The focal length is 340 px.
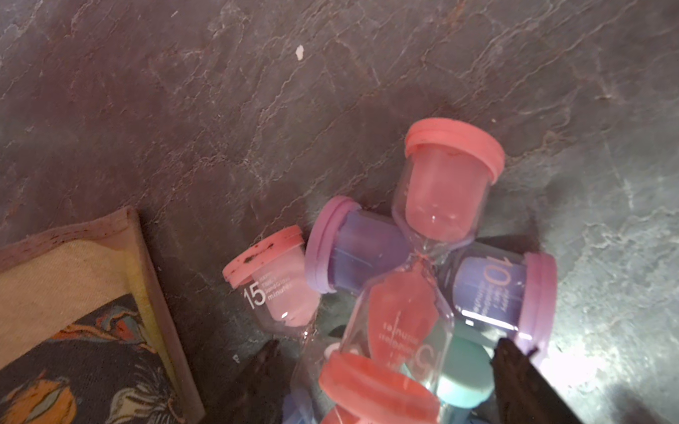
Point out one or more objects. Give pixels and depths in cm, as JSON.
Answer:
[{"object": "pink hourglass", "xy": [408, 308], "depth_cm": 12.1}]

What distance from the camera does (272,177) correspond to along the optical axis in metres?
0.208

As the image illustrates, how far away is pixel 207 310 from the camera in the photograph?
0.803ft

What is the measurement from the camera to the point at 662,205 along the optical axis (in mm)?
125

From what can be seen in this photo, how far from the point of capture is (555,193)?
0.142m

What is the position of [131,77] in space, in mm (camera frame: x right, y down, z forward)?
(-143, -89, 248)

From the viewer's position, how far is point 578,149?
13.5cm

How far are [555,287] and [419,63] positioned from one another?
0.366ft

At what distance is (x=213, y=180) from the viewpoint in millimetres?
228

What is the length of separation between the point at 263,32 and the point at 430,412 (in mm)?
194

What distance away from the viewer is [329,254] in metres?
0.153

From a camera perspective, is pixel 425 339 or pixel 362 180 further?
pixel 362 180

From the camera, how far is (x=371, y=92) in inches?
6.82

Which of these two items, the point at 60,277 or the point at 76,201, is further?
the point at 76,201

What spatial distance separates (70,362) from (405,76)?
0.196 meters

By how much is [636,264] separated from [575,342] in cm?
4.2

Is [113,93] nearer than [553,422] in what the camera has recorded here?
No

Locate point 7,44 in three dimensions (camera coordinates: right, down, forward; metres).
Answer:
(-0.273, -0.132, 0.306)
